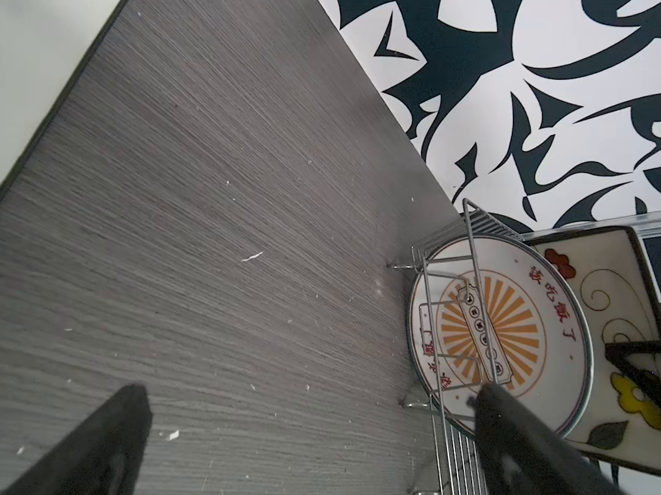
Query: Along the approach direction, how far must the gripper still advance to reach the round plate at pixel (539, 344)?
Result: 7.2in forward.
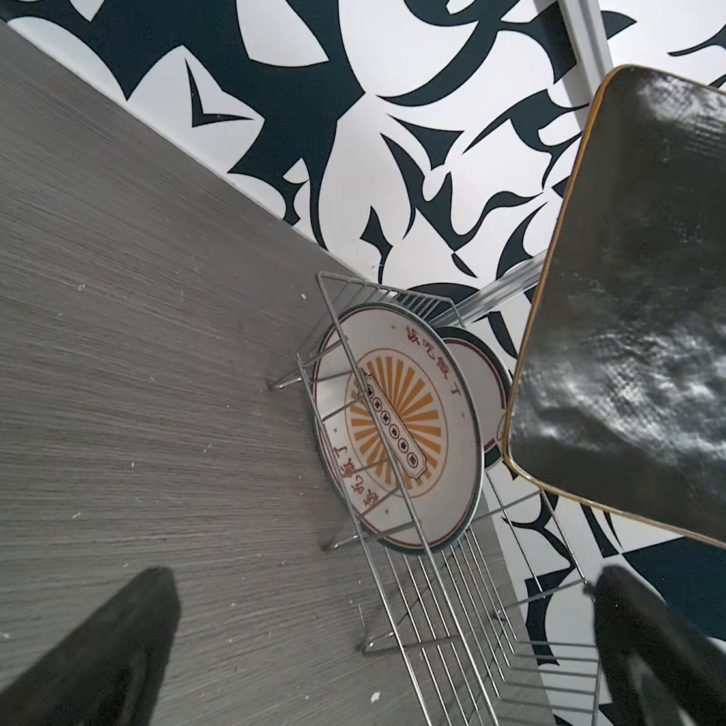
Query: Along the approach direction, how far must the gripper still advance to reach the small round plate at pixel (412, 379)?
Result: 9.8in forward.
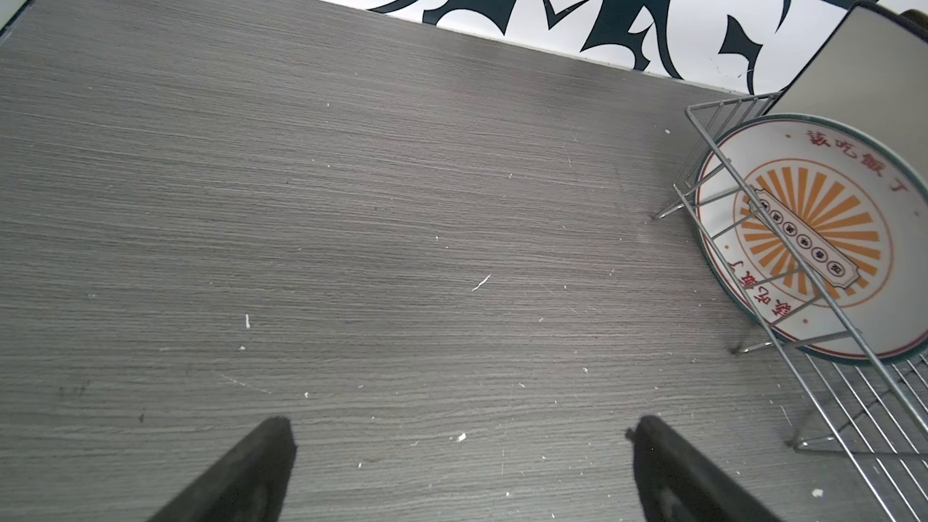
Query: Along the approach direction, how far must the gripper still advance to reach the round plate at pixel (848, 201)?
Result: 7.2in forward.
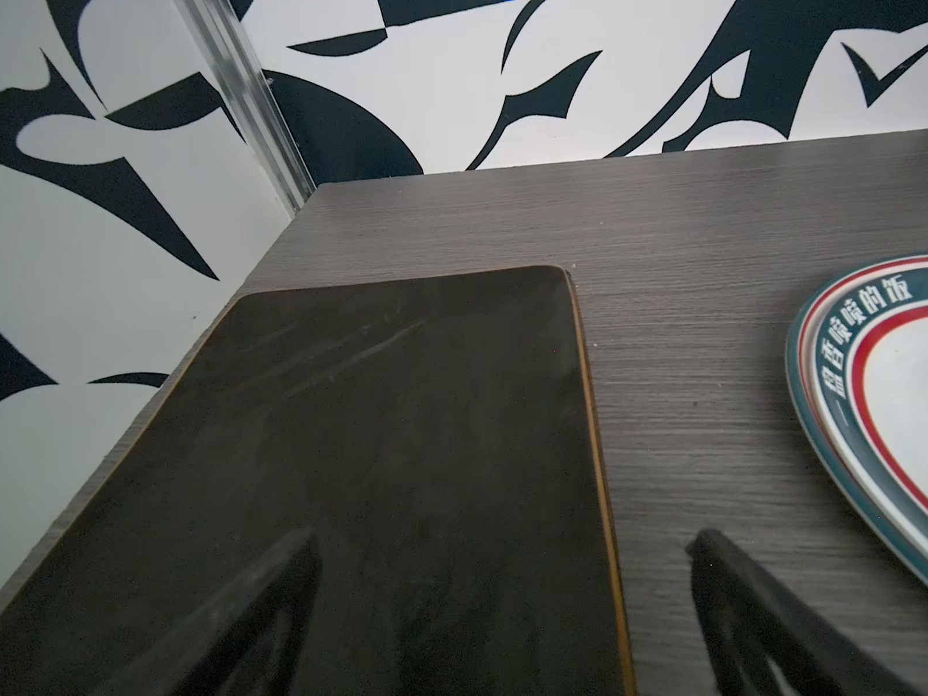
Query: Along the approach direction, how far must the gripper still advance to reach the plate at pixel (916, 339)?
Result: 4.1in forward.
